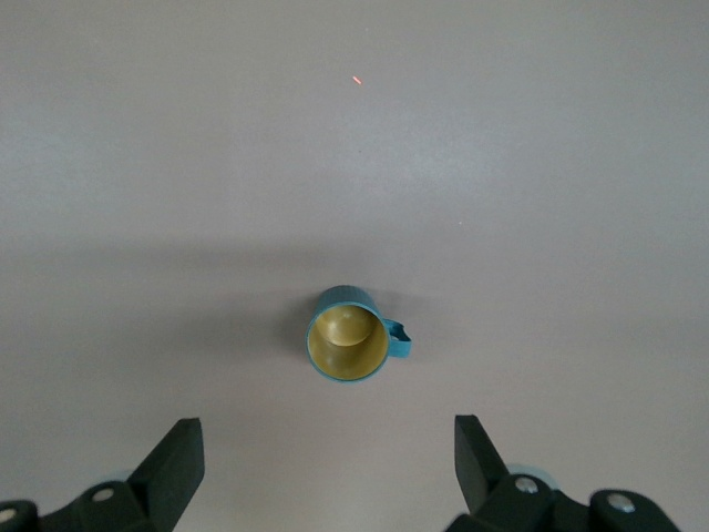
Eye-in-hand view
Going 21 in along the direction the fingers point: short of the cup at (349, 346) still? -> no
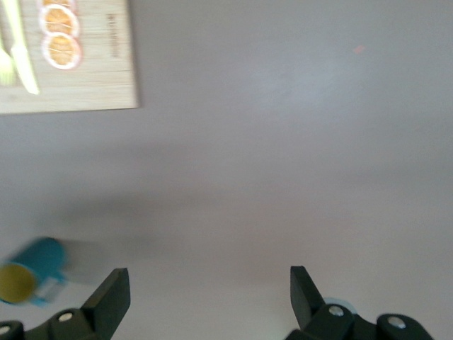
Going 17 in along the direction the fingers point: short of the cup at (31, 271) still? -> no
